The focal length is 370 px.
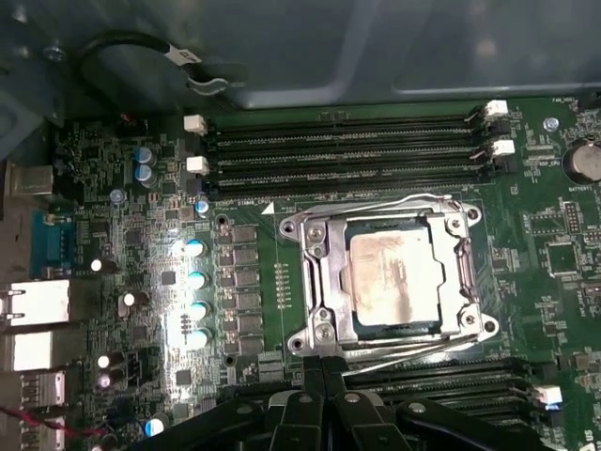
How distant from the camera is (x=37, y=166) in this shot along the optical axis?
0.156 meters

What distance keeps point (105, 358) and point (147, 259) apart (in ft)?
0.152

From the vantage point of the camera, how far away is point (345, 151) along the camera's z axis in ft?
0.621

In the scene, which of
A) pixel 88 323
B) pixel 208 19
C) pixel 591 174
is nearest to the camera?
pixel 208 19

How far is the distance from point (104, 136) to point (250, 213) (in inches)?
3.28

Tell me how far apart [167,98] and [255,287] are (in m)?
0.100

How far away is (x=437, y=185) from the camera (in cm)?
19.0

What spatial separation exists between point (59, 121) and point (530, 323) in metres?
0.232

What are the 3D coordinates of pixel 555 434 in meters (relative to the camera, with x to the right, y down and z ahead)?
(0.123, 0.098, 0.176)

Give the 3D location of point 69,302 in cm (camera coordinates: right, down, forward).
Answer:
(-9.1, 2.9, 14.7)

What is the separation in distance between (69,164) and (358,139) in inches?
5.67

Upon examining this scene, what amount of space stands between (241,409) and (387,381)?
9.0cm

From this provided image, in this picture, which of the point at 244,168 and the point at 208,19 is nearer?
the point at 208,19

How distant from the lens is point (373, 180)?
7.40 inches

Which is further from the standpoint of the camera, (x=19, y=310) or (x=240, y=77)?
(x=240, y=77)

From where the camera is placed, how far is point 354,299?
0.173 m

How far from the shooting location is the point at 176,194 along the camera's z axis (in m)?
0.183

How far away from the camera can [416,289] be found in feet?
0.573

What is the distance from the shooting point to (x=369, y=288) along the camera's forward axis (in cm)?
17.4

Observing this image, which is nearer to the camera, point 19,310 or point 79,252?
point 19,310

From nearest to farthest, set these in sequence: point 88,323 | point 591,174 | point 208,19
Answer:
1. point 208,19
2. point 88,323
3. point 591,174

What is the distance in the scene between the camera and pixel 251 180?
0.186 metres

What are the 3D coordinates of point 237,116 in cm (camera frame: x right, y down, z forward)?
(-3.1, -5.8, 19.0)
